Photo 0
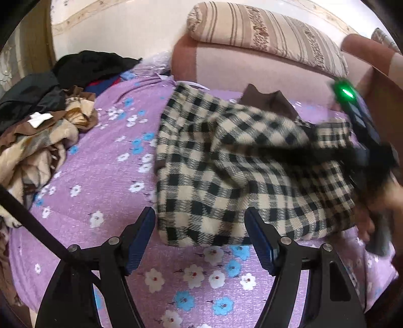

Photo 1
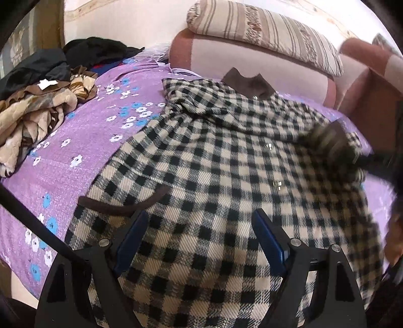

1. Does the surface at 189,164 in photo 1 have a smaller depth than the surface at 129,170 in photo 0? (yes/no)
Yes
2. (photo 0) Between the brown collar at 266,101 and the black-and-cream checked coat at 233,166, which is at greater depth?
brown collar
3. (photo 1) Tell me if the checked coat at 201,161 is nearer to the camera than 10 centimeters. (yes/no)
No
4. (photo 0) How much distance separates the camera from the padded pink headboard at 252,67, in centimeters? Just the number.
44.7
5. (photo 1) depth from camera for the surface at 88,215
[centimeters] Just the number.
11.1
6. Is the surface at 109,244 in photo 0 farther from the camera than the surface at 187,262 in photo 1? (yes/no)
No
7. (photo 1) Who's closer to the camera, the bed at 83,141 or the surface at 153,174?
surface at 153,174
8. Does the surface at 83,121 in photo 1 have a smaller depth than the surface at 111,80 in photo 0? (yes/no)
Yes
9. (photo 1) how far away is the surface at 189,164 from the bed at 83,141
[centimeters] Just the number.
20.5
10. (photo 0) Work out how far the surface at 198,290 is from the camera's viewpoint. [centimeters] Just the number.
12.7
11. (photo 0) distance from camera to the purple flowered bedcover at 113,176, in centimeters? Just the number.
22.4
